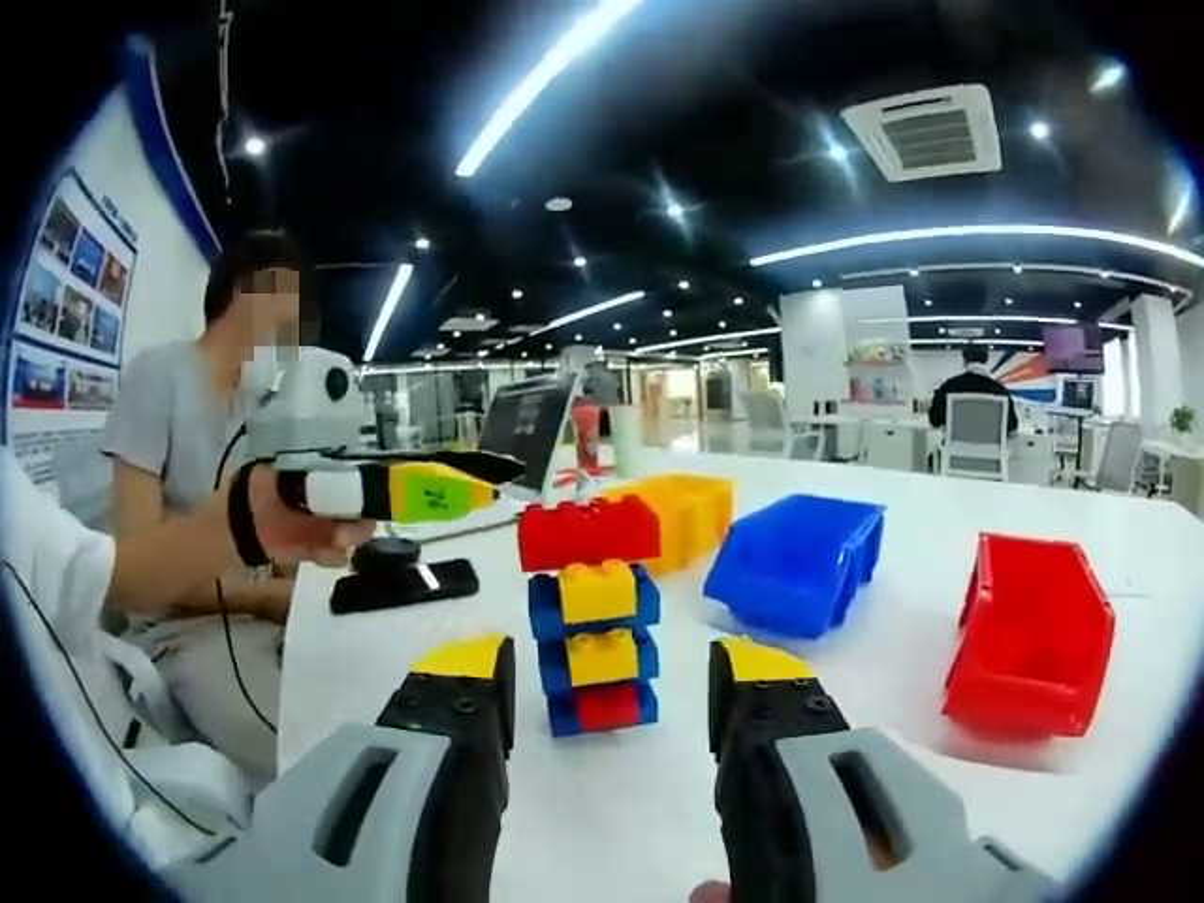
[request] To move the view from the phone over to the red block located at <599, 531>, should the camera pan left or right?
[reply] Right
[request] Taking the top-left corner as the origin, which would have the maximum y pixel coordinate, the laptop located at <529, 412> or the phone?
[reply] The phone
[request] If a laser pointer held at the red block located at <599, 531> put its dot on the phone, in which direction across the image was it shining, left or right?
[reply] Left
